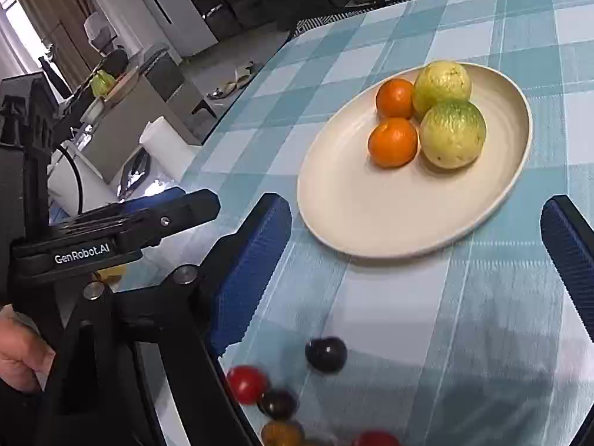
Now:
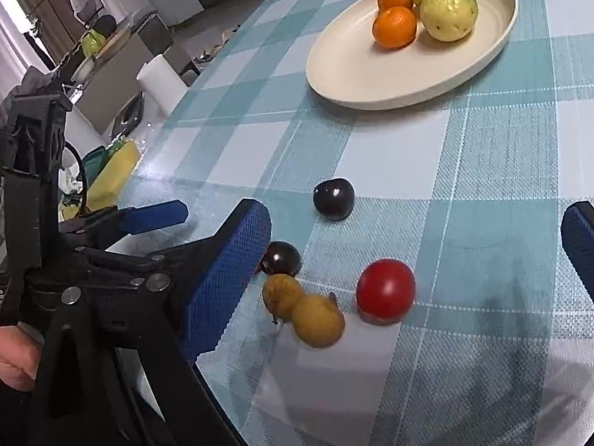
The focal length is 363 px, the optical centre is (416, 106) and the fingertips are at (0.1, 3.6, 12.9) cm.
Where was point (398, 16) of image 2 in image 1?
[395, 133]
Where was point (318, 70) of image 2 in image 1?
[308, 192]
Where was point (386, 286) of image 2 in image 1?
out of view
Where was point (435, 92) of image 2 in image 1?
[434, 248]
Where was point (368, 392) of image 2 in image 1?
out of view
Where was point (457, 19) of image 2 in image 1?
[460, 150]
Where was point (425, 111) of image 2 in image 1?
[424, 258]
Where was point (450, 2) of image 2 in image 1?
[453, 131]
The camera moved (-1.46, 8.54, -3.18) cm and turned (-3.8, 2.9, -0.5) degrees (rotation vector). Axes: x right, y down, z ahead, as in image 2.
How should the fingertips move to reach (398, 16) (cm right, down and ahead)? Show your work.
In image 1: (395, 133)
Lens distortion: small
Corrected for the turn = (395, 133) rotated by (3.8, -2.9, 0.5) degrees = (376, 109)
Shift in y = 109 − 16 = 93 px
Pixels from centre = 109 − 106 = 3 px
Depth = (focal length × move down − pixels from centre × move ahead) ÷ shift = (363 × 8.54 − 3 × (-3.18)) ÷ 93 = (3100.02 − (-9.54)) ÷ 93 = 3109.56 ÷ 93 = 33.4 cm
Right of the camera ≈ -1.7 cm
Down from the camera ≈ -8.5 cm
Offset = (right, down, depth) − fingertips = (-1.7, -8.5, 33.4) − (0.1, 3.6, 12.9) = (-1.8, -12.1, 20.5) cm
Between the fingers? no
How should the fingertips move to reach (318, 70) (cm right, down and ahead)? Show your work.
In image 1: (308, 192)
Lens distortion: small
Corrected for the turn = (308, 192) rotated by (3.8, -2.9, 0.5) degrees = (289, 167)
Shift in y = 167 − 70 = 97 px
Pixels from centre = 167 − 106 = 61 px
Depth = (focal length × move down − pixels from centre × move ahead) ÷ shift = (363 × 8.54 − 61 × (-3.18)) ÷ 97 = (3100.02 − (-193.98)) ÷ 97 = 3294 ÷ 97 = 34.0 cm
Right of the camera ≈ -9.4 cm
Down from the camera ≈ -3.5 cm
Offset = (right, down, depth) − fingertips = (-9.4, -3.5, 34.0) − (0.1, 3.6, 12.9) = (-9.5, -7.1, 21.1) cm
Between the fingers? no
